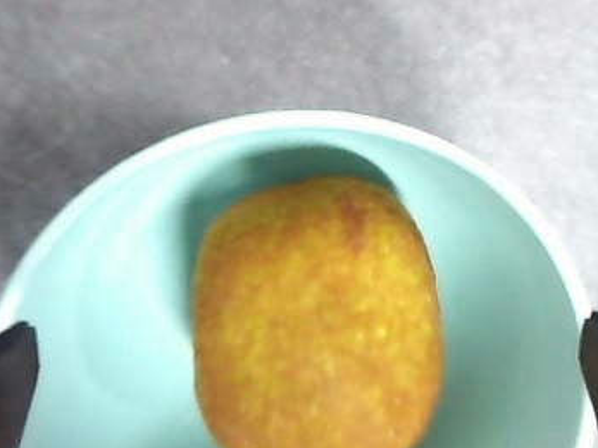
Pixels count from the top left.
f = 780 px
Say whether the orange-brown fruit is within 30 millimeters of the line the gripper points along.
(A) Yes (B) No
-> A
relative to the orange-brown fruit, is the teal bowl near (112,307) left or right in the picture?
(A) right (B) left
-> B
